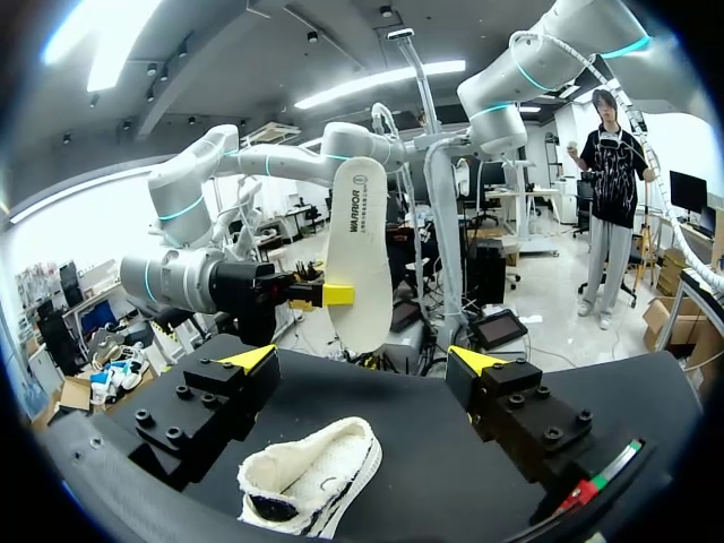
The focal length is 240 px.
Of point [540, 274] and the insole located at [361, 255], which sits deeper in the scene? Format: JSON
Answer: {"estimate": "point [540, 274]"}
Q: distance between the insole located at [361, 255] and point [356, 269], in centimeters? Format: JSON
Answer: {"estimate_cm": 1.9}
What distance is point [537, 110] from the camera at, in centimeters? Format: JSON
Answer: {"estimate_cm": 333.8}
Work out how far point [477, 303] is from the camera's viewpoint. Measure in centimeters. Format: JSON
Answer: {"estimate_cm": 133.9}
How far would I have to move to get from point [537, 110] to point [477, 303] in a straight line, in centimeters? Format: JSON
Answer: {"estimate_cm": 517.4}
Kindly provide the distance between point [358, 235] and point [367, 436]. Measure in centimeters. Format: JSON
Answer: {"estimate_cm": 24.5}
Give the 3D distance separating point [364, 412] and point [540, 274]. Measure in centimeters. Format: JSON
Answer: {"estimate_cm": 258.9}
